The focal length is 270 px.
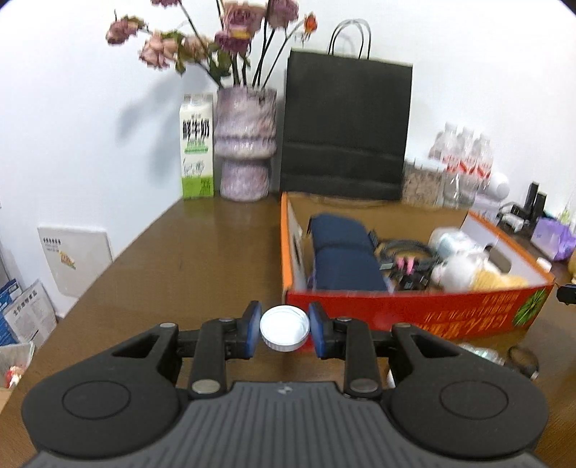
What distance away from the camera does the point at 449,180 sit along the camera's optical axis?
0.54m

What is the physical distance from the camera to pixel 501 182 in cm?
55.9

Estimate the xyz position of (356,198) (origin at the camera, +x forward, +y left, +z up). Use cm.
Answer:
(54.9, -14.4, 7.6)

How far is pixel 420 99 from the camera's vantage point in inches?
21.75

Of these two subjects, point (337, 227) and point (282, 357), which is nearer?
point (282, 357)

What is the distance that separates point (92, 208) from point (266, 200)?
0.61 m

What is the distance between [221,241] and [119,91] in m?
0.57

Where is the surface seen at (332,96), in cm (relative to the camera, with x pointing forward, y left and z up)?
(47.6, -8.8, 27.1)

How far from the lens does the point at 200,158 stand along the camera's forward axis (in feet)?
1.80

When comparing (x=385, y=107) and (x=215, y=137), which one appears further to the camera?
(x=215, y=137)

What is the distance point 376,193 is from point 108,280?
1.666ft

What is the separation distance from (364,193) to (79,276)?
3.444ft

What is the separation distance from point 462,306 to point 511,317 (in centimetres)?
10.1

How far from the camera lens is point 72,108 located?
1.869 feet

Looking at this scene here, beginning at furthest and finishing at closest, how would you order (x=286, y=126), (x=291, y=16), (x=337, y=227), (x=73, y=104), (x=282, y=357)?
(x=73, y=104)
(x=286, y=126)
(x=291, y=16)
(x=337, y=227)
(x=282, y=357)

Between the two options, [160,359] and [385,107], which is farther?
[385,107]

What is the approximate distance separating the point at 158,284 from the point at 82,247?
2.466ft

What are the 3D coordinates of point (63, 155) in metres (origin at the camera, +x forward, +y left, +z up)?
(0.634, 0.741, 0.266)

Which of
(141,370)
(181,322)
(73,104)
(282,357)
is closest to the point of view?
(141,370)

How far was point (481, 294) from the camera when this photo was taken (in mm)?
187

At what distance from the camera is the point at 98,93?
55.9cm

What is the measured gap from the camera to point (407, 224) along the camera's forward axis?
40.6 cm

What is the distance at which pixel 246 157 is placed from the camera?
20.36 inches
